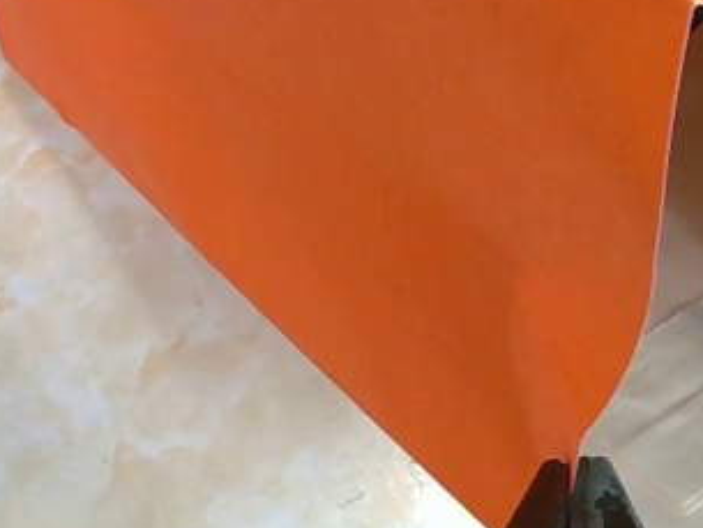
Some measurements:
> What's the depth to the spot at x=519, y=489?
A: 15.1 centimeters
B: 23.3 centimeters
C: 55.4 centimeters
D: 35.9 centimeters
A: 15.1 centimeters
> Quick sanity check: the spot at x=413, y=312 more than 20 centimeters out from the camera?
A: No
B: Yes
A: No
> Which lies at a shorter distance from the camera: the spot at x=291, y=455 or the spot at x=595, y=14?
A: the spot at x=291, y=455
B: the spot at x=595, y=14
B: the spot at x=595, y=14
> Can you tell me whether the spot at x=5, y=510 or the spot at x=554, y=280 is closer to the camera?
A: the spot at x=554, y=280
B: the spot at x=5, y=510
A: the spot at x=554, y=280
> What's the depth to the spot at x=572, y=42?
A: 18.2 centimeters
B: 31.4 centimeters
C: 54.1 centimeters
D: 10.6 centimeters
D: 10.6 centimeters
